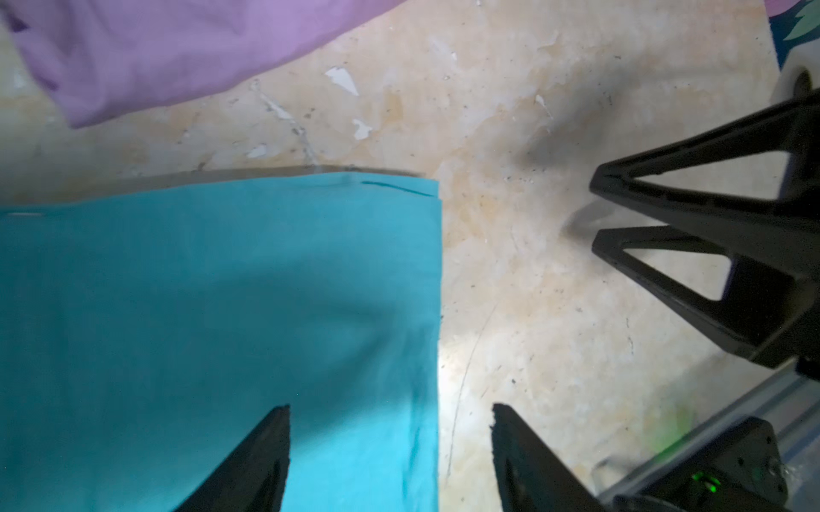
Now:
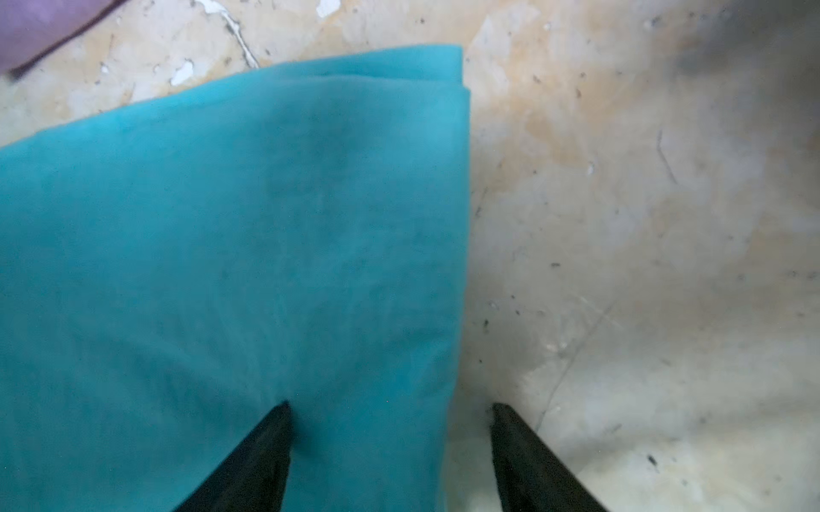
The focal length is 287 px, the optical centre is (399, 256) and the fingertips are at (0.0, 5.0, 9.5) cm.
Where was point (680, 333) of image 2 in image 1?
[521, 318]
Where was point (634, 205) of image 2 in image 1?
[503, 258]
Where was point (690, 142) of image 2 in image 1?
[522, 231]
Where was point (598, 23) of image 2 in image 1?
[487, 174]
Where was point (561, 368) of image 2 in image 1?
[476, 339]
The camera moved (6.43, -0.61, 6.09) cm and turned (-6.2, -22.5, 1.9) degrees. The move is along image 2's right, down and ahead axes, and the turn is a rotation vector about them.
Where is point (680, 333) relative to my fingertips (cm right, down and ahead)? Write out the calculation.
Same point in image 1: (521, 318)
Lens distortion: small
Without the rotation = (521, 318) rotated by (6.2, 22.5, -1.9) degrees = (689, 292)
Shift in y = 292 − 333 = -41 px
Pixels from centre = 292 − 256 = 36 px
Depth = (focal length × move down − pixels from centre × move ahead) ÷ shift = (287 × (-0.61) − 36 × 6.09) ÷ (-41) = (-175.07 − 219.24) ÷ (-41) = -394.31 ÷ (-41) = 9.6 cm
Right of the camera ≈ 9.5 cm
Down from the camera ≈ 2.4 cm
From the fingertips = (right, down, depth) − fingertips = (9.5, 2.4, 9.6) − (0.0, 5.0, 9.5) = (9.5, -2.6, 0.1) cm
Between the fingers? no
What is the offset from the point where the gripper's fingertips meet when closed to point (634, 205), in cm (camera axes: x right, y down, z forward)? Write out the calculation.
Same point in image 1: (503, 258)
Lens distortion: small
Without the rotation = (503, 258) rotated by (6.2, 22.5, -1.9) degrees = (662, 216)
Shift in x = 662 − 634 = 28 px
Pixels from centre = 662 − 399 = 263 px
Depth = (focal length × move right − pixels from centre × move ahead) ÷ shift = (287 × 6.43 − 263 × 6.09) ÷ 28 = (1845.41 − 1601.67) ÷ 28 = 243.74 ÷ 28 = 8.7 cm
Right of the camera = (x − centre x) × depth ÷ focal length = (634 − 399) × 8.7 ÷ 287 = 7.1 cm
Down from the camera = (y − centre y) × depth ÷ focal length = (205 − 256) × 8.7 ÷ 287 = -1.5 cm
From the fingertips = (right, down, depth) − fingertips = (7.1, -1.5, 8.7) − (0.0, 5.0, 9.5) = (7.1, -6.5, -0.8) cm
Between the fingers? no
